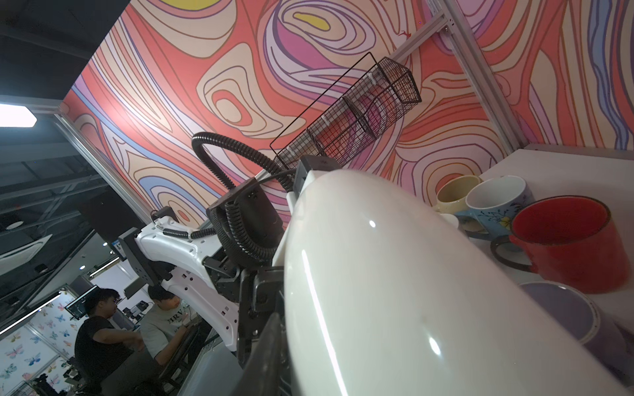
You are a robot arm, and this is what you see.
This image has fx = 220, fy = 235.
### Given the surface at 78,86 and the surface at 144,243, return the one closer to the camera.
surface at 144,243

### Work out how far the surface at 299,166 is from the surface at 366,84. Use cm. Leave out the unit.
53.6

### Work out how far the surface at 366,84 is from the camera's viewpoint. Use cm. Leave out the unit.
58.9

